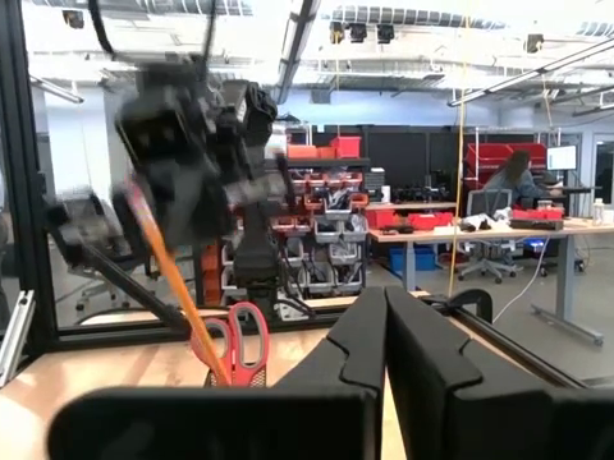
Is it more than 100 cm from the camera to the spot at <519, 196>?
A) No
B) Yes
B
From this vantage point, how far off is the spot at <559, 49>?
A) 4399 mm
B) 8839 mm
A
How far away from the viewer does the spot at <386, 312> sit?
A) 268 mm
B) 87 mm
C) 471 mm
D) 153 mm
B
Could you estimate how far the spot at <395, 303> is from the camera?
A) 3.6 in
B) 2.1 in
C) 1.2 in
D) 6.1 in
A
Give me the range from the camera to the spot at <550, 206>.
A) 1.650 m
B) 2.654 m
B
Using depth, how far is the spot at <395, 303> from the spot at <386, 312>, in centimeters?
0.4 cm
